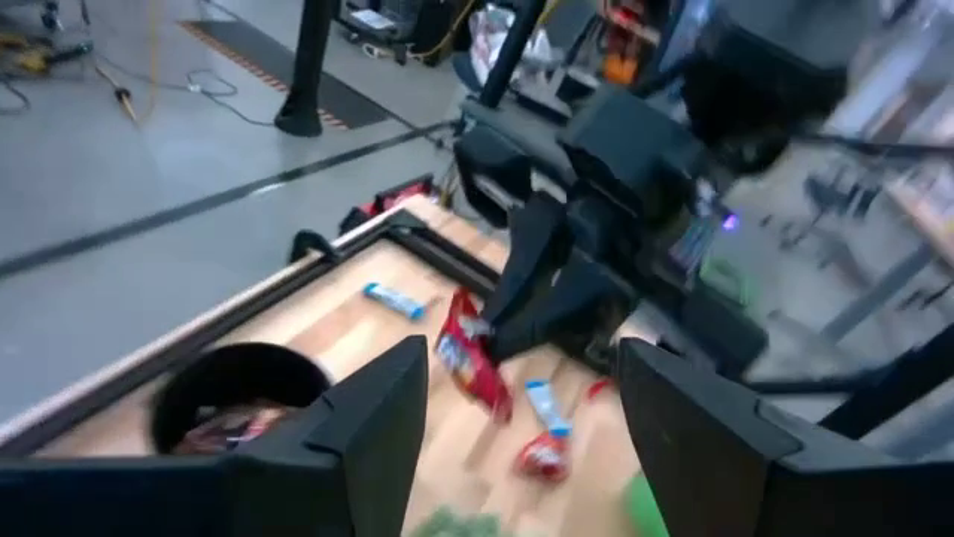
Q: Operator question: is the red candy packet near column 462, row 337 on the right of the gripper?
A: no
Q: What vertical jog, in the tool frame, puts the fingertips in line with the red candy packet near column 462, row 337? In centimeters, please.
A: 5.0 centimeters down
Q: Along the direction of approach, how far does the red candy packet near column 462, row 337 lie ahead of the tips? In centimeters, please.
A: 10.5 centimeters
